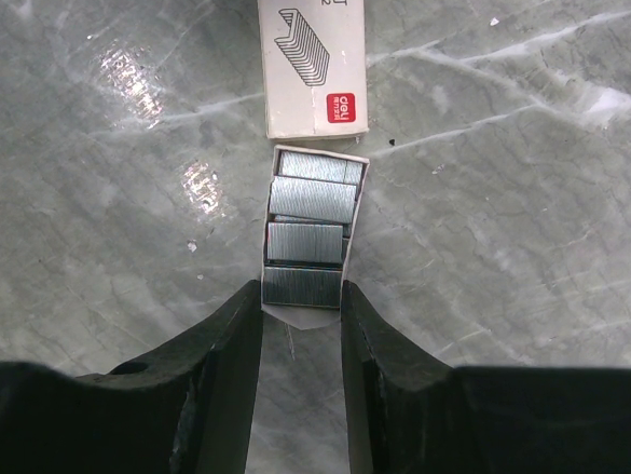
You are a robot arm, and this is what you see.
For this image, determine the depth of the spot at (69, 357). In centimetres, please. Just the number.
15.8

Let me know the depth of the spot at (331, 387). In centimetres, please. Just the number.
15.9

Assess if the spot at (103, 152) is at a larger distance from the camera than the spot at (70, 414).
yes

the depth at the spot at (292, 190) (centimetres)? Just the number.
14.4

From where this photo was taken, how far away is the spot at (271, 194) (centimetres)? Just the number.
14.5

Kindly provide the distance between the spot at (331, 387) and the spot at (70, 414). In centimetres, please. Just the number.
13.0

